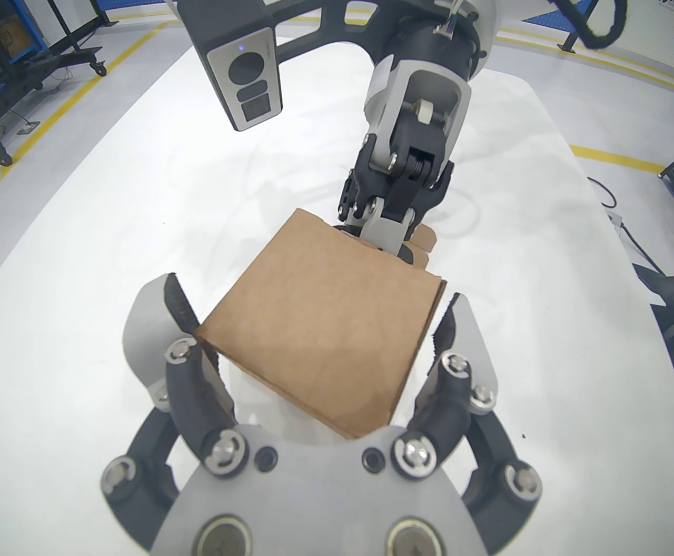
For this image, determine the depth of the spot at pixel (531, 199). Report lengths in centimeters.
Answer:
It's roughly 26.9cm from the lens.
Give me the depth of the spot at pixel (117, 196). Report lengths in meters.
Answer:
Roughly 0.238m from the viewpoint.
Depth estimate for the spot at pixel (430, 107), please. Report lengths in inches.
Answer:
Somewhere near 4.7in.
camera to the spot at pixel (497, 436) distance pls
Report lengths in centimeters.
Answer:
Close to 7.5cm.
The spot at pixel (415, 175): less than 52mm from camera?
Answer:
No
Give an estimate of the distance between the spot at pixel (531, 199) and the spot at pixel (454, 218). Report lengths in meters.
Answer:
My estimate is 0.107m.
